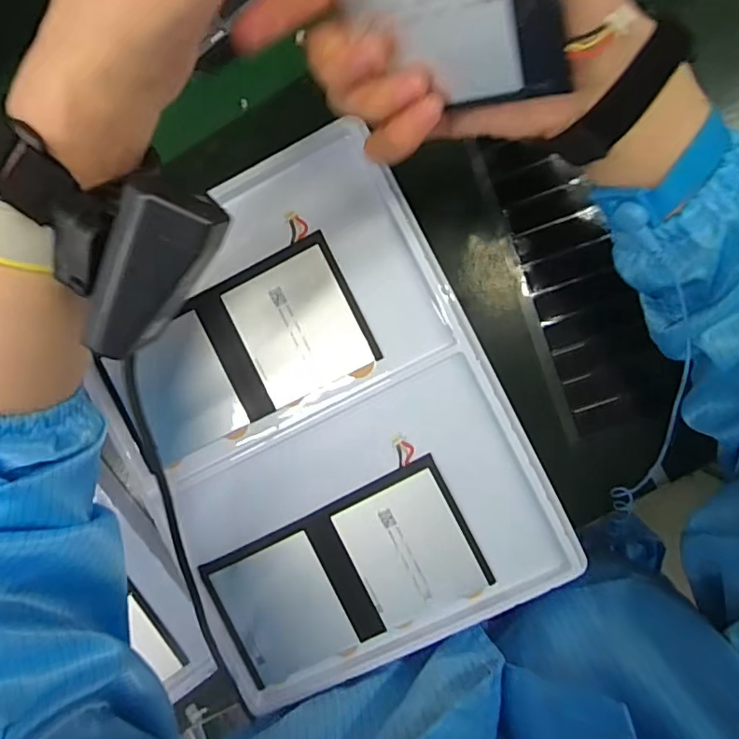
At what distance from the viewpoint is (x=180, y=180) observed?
0.416m

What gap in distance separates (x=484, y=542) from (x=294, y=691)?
163 mm

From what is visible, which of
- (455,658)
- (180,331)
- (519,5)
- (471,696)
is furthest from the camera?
(180,331)

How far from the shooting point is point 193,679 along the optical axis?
441 mm

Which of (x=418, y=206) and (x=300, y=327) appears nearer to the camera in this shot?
(x=300, y=327)

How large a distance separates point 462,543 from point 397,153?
9.39 inches

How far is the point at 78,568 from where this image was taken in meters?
0.288

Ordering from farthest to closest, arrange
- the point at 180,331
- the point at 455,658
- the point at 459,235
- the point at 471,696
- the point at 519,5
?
the point at 459,235, the point at 180,331, the point at 455,658, the point at 471,696, the point at 519,5

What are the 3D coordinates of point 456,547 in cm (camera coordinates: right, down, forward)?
(5.6, 11.4, 35.7)

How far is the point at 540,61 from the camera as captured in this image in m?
0.221

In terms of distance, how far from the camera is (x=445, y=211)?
0.414 metres

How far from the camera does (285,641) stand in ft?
1.242

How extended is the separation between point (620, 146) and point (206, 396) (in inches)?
11.38

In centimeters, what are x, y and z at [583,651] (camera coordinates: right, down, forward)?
(11.4, 15.1, 29.7)

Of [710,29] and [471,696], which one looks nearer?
[471,696]

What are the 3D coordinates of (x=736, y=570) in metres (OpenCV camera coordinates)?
(0.185, 0.101, 0.280)

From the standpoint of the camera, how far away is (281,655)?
0.378 meters

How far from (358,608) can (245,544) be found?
8.7 centimetres

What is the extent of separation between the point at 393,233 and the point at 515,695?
10.51 inches

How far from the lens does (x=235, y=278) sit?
0.362m

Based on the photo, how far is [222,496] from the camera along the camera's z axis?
0.374m

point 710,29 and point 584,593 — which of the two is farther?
point 710,29
